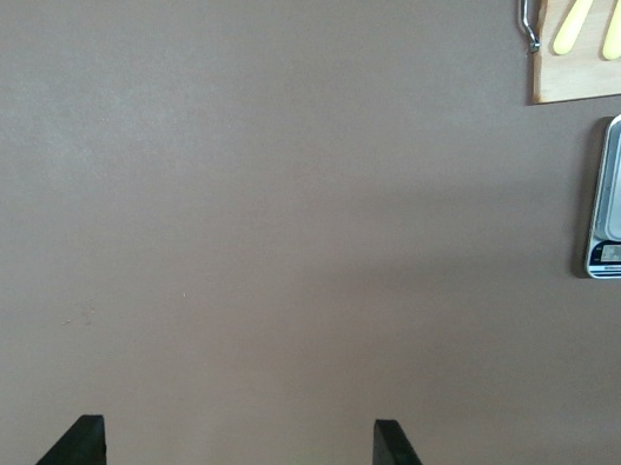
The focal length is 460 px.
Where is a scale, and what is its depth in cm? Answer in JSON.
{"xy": [614, 244], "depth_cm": 57.2}
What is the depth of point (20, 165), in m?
0.576
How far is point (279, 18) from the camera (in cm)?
53.0
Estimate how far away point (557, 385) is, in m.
0.650
